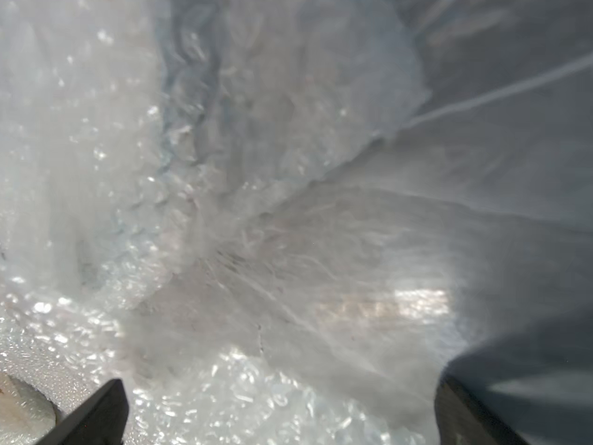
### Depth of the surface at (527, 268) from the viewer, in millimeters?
The camera is 79 millimeters from the surface at (527, 268).

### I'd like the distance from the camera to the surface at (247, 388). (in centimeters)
Its depth is about 16.0 centimeters.

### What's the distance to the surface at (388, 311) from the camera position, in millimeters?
102 millimeters from the camera.

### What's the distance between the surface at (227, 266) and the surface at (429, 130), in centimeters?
About 9.3 centimeters, straight-line.

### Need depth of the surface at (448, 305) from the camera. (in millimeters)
That's 92 millimeters.

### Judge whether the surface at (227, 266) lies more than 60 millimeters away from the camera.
Yep

